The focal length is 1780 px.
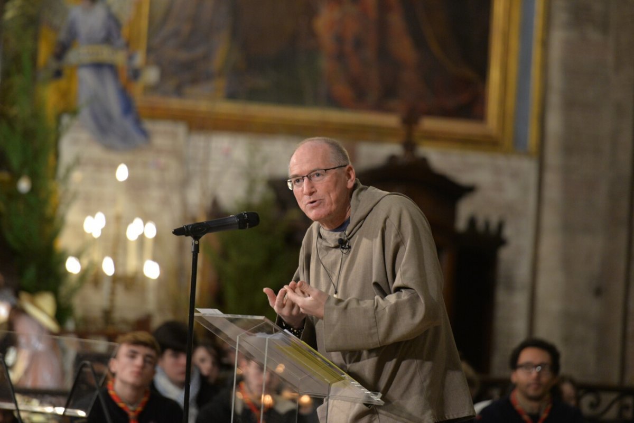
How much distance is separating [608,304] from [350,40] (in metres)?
4.51

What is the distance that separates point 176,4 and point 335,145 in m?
15.3

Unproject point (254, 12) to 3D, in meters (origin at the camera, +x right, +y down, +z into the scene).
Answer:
(-0.75, -2.40, 21.47)

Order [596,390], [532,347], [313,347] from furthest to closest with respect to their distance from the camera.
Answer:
[596,390], [532,347], [313,347]

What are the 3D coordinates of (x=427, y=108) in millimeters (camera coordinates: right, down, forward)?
(1349, -1258, 21828)

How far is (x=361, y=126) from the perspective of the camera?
850 inches

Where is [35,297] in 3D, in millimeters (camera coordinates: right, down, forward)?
(-2764, 847, 17484)

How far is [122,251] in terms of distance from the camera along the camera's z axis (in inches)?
794

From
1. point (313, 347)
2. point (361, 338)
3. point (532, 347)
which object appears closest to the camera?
point (361, 338)

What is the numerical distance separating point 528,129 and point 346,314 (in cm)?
1675

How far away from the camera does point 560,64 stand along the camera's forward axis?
2222 cm

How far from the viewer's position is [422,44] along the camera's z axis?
21984mm

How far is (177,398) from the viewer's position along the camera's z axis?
11305 mm

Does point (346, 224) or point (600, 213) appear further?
point (600, 213)

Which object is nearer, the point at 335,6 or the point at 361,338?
the point at 361,338

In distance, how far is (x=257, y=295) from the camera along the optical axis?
62.3 feet

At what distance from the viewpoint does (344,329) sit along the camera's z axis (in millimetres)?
5512

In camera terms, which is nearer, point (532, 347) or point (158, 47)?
point (532, 347)

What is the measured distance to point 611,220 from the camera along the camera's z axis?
72.1 feet

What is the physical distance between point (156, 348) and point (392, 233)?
14.6ft

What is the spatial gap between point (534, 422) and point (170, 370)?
2.36 meters

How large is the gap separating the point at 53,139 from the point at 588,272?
7273 millimetres

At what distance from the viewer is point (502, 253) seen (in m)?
21.7
